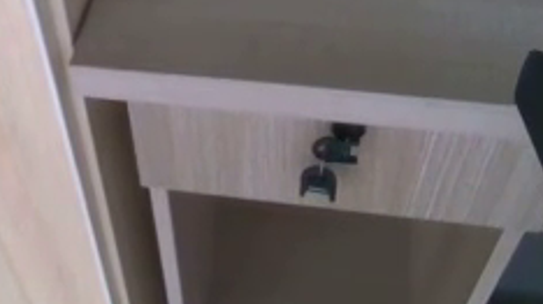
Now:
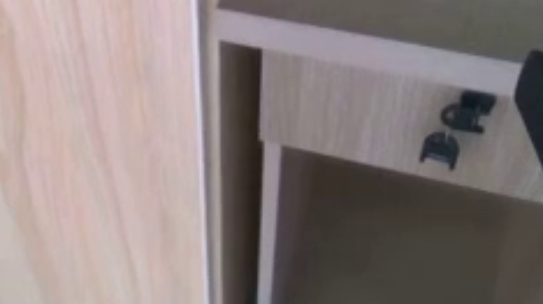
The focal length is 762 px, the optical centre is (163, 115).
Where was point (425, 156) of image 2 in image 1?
[305, 189]
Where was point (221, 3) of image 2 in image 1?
[75, 59]
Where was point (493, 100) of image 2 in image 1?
[362, 131]
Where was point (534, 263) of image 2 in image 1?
[440, 264]
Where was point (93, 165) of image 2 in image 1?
out of view
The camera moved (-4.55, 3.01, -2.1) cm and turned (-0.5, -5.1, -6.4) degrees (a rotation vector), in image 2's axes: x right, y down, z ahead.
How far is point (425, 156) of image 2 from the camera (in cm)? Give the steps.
Match in image 1: (305, 189)
Lens distortion: small
Without the rotation = (305, 189) rotated by (0.5, 5.1, 6.4) degrees = (367, 203)
Disparity in x = 367 - 425 = -58 px
Pixels from centre = 367 - 163 = 204 px
Depth = (focal length · move right - pixels from centre · move ahead) / disparity = (762 · (-4.55) - 204 · (-2.1)) / (-58) = (-3467.1 - (-428.4)) / (-58) = -3038.7 / (-58) = 52.4 cm
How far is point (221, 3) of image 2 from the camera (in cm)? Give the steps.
Match in image 1: (75, 59)
Lens distortion: small
Without the rotation = (75, 59) rotated by (0.5, 5.1, 6.4) degrees = (150, 47)
Disparity in x = 150 - 221 = -71 px
Pixels from centre = 150 - 163 = -13 px
Depth = (focal length · move right - pixels from centre · move ahead) / disparity = (762 · (-4.55) - (-13) · (-2.1)) / (-71) = (-3467.1 - 27.3) / (-71) = -3494.4 / (-71) = 49.2 cm
